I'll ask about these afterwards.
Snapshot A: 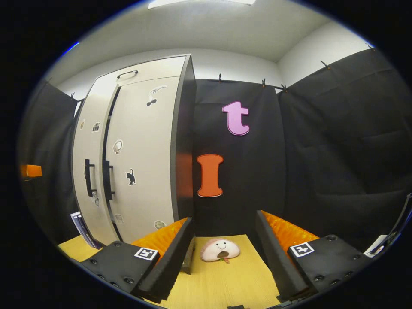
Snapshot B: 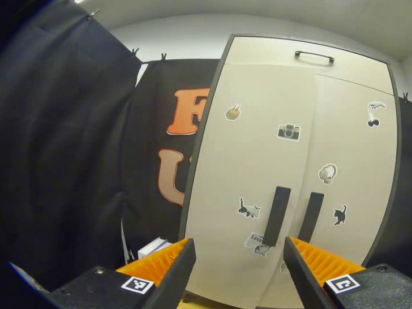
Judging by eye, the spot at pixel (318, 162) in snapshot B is 282 mm from the camera.
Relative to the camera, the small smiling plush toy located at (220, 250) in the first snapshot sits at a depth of 571 mm.
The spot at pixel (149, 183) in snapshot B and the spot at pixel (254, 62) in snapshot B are 892 mm apart.
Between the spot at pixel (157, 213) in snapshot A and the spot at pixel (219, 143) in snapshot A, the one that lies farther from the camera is the spot at pixel (219, 143) in snapshot A.
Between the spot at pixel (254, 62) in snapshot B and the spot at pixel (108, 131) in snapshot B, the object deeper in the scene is the spot at pixel (108, 131) in snapshot B.
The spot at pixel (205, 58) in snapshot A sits 1620 mm from the camera.
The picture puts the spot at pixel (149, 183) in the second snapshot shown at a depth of 1010 mm.
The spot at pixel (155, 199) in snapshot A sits 391 mm from the camera.
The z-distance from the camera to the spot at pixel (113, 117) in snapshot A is 401 mm.
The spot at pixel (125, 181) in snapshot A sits 387 mm from the camera.
